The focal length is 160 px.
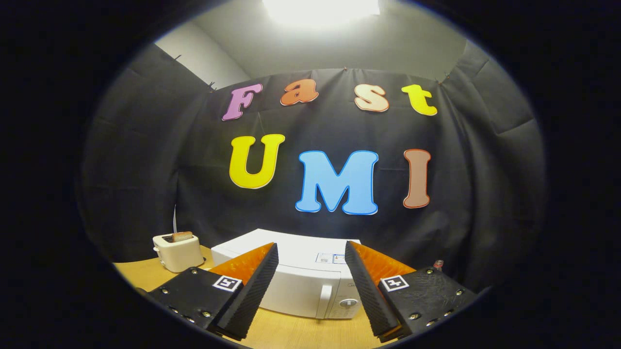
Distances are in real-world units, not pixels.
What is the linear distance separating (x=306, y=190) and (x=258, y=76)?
235.9cm

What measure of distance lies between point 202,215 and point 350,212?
0.785 m

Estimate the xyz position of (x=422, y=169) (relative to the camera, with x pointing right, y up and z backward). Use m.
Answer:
(0.472, 0.057, -0.580)

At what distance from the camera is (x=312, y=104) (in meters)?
0.724

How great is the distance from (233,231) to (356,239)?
581 millimetres

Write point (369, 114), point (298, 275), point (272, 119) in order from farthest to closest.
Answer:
point (272, 119) → point (369, 114) → point (298, 275)

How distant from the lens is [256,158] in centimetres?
71.7

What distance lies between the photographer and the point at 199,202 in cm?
72.5

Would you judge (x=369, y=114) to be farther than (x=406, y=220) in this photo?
Yes

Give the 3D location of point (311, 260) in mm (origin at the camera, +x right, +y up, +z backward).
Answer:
(-8, -224, -346)

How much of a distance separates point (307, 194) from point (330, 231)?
0.197 m

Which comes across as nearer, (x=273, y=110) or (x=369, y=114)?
(x=369, y=114)

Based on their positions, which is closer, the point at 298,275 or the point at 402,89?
the point at 298,275

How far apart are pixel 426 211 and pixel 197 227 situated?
119.7 centimetres

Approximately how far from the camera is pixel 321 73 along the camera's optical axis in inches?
30.46

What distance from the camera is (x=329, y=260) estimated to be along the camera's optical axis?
34.7 centimetres

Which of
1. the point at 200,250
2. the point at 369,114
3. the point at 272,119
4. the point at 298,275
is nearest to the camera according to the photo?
the point at 298,275

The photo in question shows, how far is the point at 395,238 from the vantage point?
569 mm

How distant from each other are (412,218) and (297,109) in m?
0.805

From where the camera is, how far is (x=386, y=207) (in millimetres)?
587

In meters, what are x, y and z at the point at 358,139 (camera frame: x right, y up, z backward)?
(0.188, 0.202, -0.644)

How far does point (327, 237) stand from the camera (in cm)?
61.2

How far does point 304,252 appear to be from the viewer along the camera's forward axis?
392 millimetres
